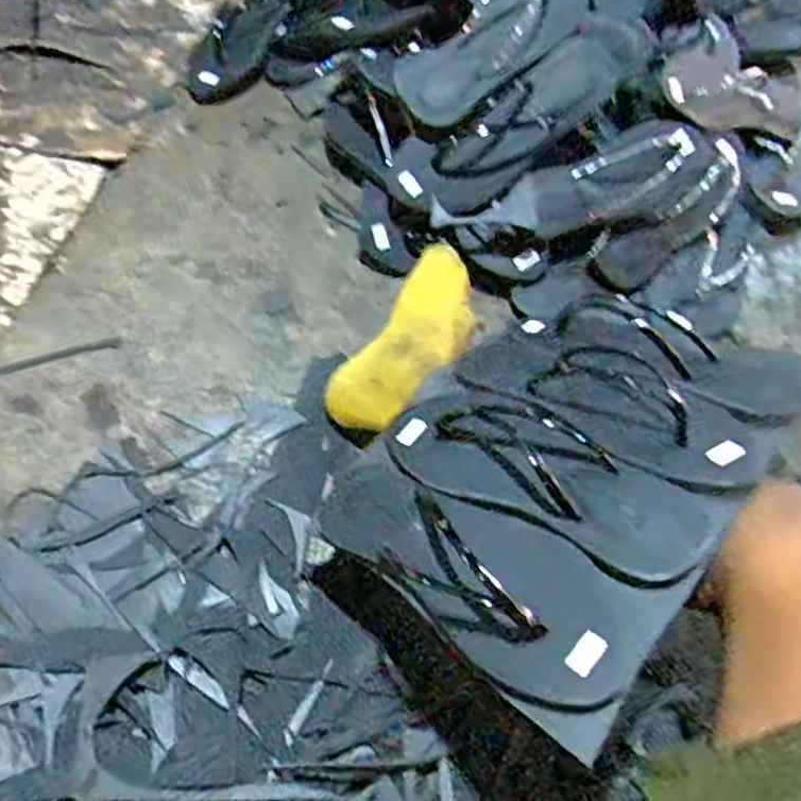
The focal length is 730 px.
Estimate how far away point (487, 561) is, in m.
0.48
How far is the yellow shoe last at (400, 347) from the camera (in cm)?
73.2
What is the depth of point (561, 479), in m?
0.52
